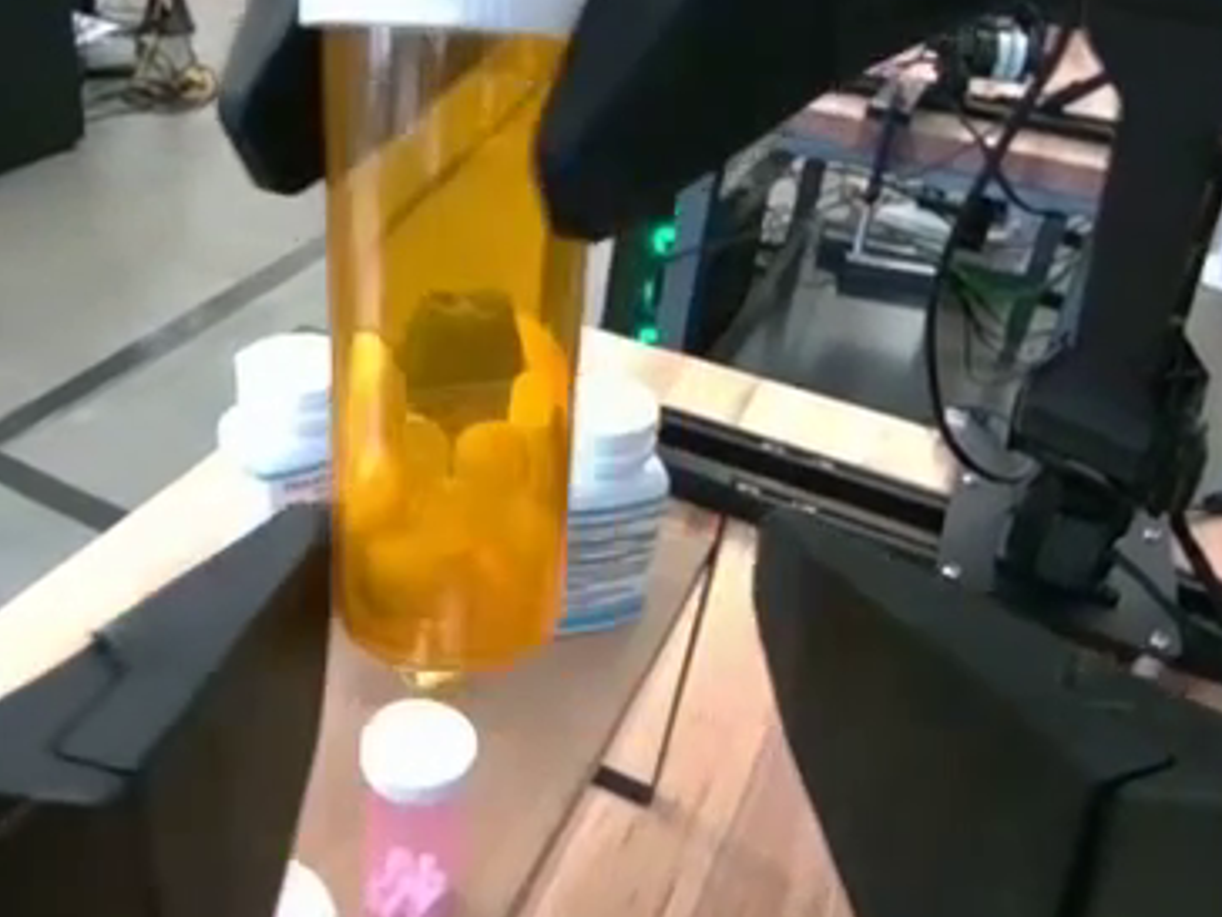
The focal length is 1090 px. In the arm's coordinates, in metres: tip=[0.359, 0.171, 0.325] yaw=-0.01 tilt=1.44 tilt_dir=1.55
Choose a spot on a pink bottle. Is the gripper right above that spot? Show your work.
Pink bottle: pixel (411, 801)
Where the gripper would land: (567, 561)
Gap right in the image ≈ -0.015 m
Gap up in the image ≈ 0.090 m, after correcting for the viewing angle (in raw pixels, the point is below the landing spot)
Image right, in the arm's axes = (cos(yaw), sin(yaw)) = (cos(-0.01), sin(-0.01)) = (1.000, -0.010)
Image up, in the arm's axes = (-sin(yaw), cos(yaw)) = (0.010, 1.000)
Move = gap right × image right + gap up × image up = -0.015 × (1.000, -0.010) + 0.090 × (0.010, 1.000) = (-0.014, 0.090) m
Target = tip + move = (0.359, 0.171) + (-0.014, 0.090) = (0.345, 0.261) m
Length of the move = √((-0.014)² + 0.090²) = 0.091 m
Lined up (within 0.02 m)? 0.091 ≥ 0.02, so no
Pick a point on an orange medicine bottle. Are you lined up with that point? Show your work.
Orange medicine bottle: pixel (451, 364)
Where the gripper would land: (567, 561)
Gap right in the image ≈ -0.013 m
Gap up in the image ≈ 0.002 m
Image right, in the arm's axes = (cos(yaw), sin(yaw)) = (cos(-0.01), sin(-0.01)) = (1.000, -0.010)
Image up, in the arm's axes = (-sin(yaw), cos(yaw)) = (0.010, 1.000)
Move = gap right × image right + gap up × image up = -0.013 × (1.000, -0.010) + 0.002 × (0.010, 1.000) = (-0.013, 0.002) m
Target = tip + move = (0.359, 0.171) + (-0.013, 0.002) = (0.346, 0.173) m
Length of the move = √((-0.013)² + 0.002²) = 0.013 m
Lined up (within 0.02 m)? 0.013 < 0.02, so yes
